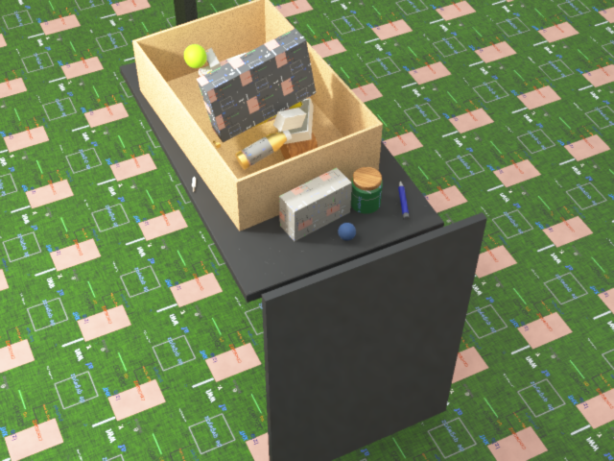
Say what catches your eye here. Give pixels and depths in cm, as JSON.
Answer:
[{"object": "ball", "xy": [346, 231], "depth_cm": 233.8}]

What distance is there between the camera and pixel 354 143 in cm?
238.7

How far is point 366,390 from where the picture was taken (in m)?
2.54

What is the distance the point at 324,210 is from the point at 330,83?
0.39 metres

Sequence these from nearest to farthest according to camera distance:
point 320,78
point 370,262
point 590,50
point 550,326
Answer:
point 370,262 < point 320,78 < point 550,326 < point 590,50

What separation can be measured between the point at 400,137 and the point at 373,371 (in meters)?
1.33

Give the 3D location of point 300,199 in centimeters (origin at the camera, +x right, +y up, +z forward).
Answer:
(-1.5, 7.3, 231.2)

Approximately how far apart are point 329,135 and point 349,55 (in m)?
1.39

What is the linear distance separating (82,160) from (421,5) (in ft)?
5.23

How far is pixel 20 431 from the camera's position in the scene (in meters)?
2.79

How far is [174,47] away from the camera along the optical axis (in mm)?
2679

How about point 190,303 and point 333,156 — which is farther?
point 190,303

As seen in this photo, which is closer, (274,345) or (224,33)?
(274,345)

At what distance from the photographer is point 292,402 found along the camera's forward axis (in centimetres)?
241.0

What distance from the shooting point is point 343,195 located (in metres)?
2.36

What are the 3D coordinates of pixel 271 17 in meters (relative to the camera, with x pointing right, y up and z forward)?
(-0.100, 0.593, 2.738)

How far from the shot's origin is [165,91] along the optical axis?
8.211 ft

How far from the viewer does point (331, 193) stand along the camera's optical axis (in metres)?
2.33
